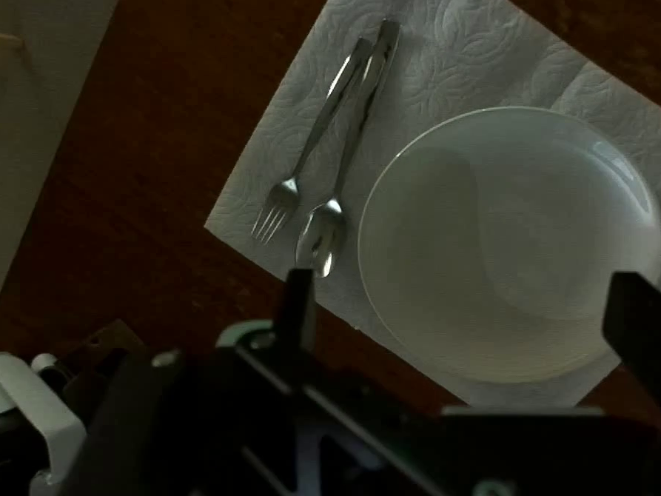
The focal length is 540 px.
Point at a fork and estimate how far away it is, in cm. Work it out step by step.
Position in the image: (277, 212)
Endpoints: (261, 242), (363, 38)
Apparent size = √((363 - 261)² + (242 - 38)²) = 228 px
Actual size ≈ 18.5 cm
Distance from the camera = focal length × actual size / apparent size = 540 × 18.5 / 228 = 43.8 cm
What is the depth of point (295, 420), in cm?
9.5
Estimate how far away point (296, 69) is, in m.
0.412
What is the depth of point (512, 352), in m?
0.441
